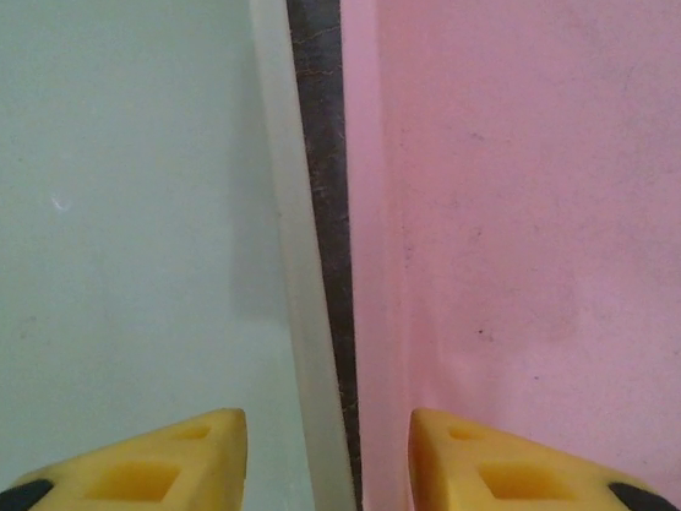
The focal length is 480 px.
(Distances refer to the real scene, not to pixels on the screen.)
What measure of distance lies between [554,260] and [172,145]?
0.126m

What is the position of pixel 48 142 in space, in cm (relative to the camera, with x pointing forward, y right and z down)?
(15.7, -9.9, -3.8)

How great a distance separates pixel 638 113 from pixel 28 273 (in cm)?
20.0

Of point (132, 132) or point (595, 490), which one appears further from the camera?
point (132, 132)

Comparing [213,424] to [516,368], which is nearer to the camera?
[213,424]

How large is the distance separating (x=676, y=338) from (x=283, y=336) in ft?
0.380

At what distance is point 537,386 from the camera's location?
0.143 m

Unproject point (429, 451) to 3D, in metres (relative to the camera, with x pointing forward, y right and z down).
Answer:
(0.078, 0.014, 0.032)

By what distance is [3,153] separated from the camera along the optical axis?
0.158 meters

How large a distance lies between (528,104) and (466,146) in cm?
2.3

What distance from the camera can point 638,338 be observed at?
0.467ft

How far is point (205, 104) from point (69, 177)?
2.03 inches

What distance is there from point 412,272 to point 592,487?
3.49 inches

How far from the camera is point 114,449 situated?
0.072 metres

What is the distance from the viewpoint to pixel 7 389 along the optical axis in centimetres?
15.1

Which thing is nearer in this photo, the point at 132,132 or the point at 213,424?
the point at 213,424

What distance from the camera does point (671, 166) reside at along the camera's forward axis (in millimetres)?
146

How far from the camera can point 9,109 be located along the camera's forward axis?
0.159m

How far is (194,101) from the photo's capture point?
155mm

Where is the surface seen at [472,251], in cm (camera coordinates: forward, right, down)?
(14.7, 4.0, -0.1)

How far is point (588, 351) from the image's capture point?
0.469 ft
